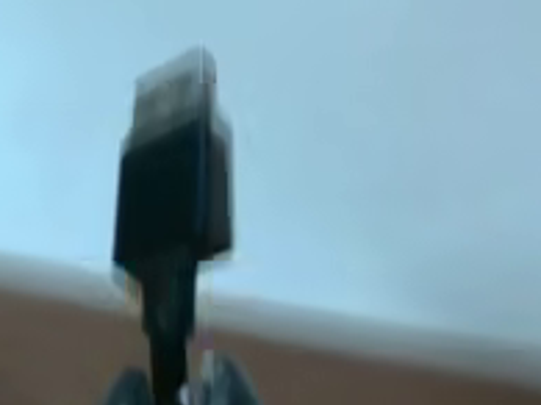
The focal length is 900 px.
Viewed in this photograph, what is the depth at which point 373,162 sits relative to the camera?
0.557 m

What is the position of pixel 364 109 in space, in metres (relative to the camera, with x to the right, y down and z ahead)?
(0.054, -0.055, 0.536)

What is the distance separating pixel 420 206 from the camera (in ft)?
1.865

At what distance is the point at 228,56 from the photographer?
0.536 metres

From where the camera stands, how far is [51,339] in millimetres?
688

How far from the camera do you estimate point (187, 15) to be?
0.527 meters

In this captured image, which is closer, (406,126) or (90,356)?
(406,126)

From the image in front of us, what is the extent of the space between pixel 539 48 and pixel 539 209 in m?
0.105

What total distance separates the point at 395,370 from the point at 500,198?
168mm

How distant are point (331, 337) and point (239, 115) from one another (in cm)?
18.5

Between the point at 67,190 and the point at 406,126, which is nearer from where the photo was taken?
the point at 406,126

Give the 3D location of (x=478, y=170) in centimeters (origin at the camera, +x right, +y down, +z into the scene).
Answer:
(11.9, -2.0, 54.3)

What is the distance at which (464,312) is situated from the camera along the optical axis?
611 mm

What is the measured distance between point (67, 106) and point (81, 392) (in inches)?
8.13

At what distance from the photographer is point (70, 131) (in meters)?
0.604

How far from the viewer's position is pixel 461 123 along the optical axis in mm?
526

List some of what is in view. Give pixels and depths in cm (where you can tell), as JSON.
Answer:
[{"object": "black plug", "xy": [176, 167]}, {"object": "plain white panel", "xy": [534, 1], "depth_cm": 47.4}]
